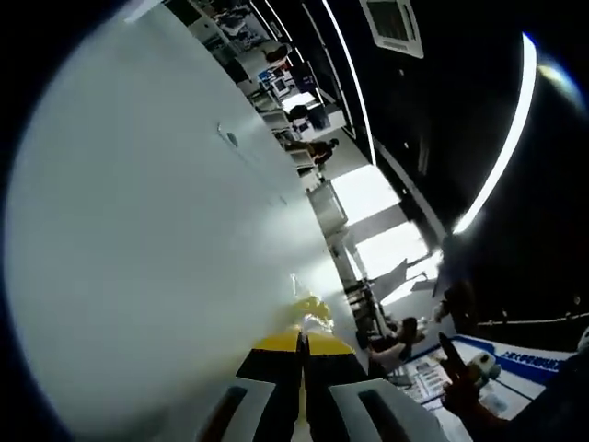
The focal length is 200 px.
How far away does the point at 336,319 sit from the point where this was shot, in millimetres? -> 505 mm
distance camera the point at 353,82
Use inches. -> 132.6 in
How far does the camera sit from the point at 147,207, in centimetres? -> 11.6 cm
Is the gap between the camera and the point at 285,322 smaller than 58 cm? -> yes
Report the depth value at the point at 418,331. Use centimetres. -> 175.8 cm
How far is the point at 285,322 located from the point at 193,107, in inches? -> 14.8 in
